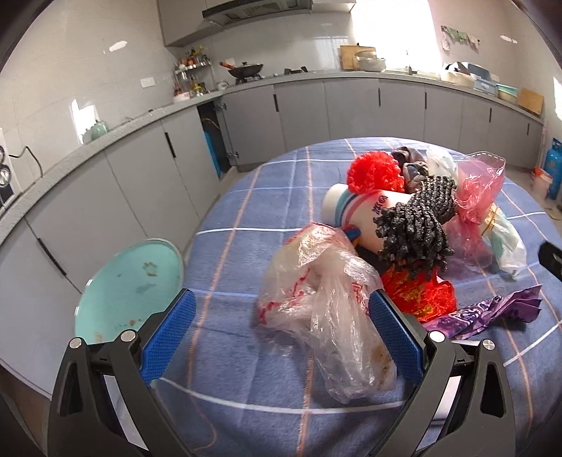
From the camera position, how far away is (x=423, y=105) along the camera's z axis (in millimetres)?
1267

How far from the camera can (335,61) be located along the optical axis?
5.193ft

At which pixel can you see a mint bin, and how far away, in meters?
(130, 288), 0.315 meters

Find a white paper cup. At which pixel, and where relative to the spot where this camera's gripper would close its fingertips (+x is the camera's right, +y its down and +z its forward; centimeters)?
(358,214), offset (6.6, -4.9, 4.6)

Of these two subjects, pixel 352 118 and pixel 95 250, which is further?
pixel 352 118

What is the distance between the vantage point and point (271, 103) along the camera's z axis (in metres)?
1.486

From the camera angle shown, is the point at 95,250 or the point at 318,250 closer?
the point at 318,250

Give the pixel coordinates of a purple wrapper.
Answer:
[492, 313]

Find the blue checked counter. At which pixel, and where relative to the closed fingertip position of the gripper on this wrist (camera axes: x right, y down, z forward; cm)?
[246, 218], offset (-4.3, -5.0, 13.7)

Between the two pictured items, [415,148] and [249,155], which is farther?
[249,155]

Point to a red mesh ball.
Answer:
(374,172)

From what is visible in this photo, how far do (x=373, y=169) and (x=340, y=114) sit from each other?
5.376 feet

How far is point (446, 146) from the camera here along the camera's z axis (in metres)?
1.444

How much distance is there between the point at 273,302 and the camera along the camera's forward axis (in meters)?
0.130

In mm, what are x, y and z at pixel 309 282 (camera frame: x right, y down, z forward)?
(17, 31, 127)

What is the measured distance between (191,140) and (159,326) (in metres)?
1.293

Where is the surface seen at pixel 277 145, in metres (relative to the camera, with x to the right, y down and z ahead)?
(-0.031, -0.714, 1.721)

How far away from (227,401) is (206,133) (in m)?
1.829

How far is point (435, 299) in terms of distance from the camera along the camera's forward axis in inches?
4.65

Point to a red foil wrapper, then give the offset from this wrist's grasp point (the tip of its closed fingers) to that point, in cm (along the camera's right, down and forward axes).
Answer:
[418,292], offset (9.1, 0.6, -1.1)

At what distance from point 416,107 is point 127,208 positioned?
6.639ft

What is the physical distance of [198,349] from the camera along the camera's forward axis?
139 mm

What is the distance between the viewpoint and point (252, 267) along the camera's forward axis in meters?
0.204
